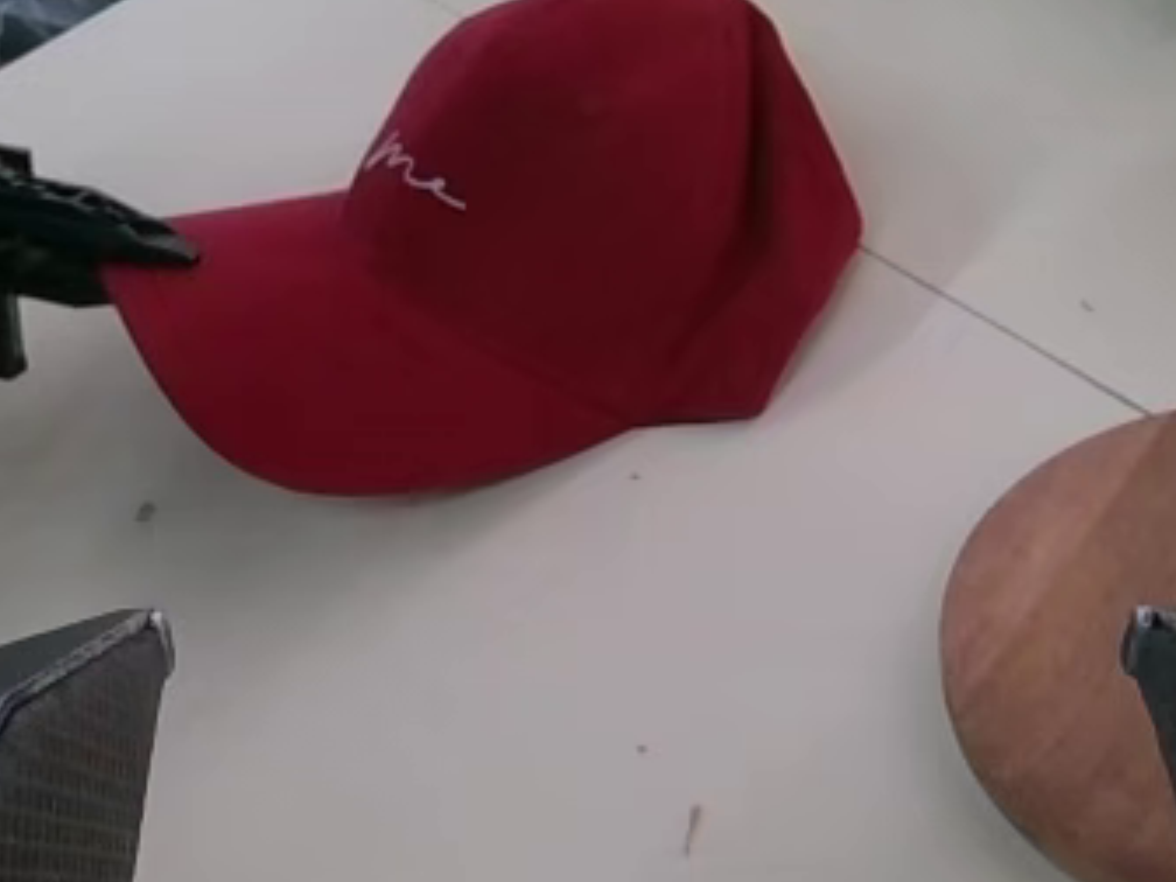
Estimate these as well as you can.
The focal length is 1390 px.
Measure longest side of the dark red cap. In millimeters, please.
210 millimeters.
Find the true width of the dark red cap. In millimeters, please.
120 millimeters.
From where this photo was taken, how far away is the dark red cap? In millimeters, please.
401 millimeters.
